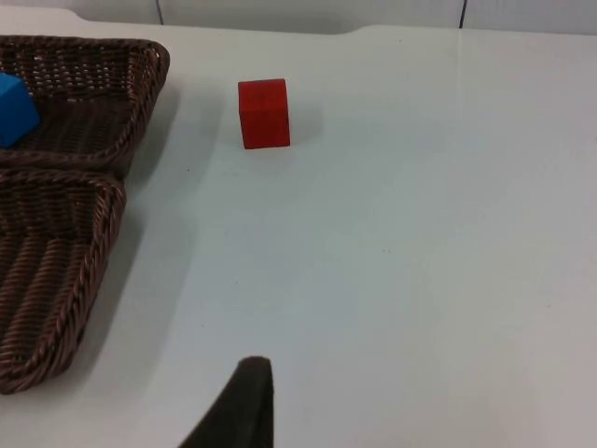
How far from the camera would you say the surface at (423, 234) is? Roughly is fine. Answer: 20in
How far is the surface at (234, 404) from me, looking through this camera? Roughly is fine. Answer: 4in
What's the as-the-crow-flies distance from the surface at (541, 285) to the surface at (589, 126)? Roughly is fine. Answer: 9in
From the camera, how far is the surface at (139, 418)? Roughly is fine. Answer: 16in
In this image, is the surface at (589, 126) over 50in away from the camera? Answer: no
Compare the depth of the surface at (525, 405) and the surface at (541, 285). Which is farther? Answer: the surface at (541, 285)
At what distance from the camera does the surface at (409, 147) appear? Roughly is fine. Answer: 23in
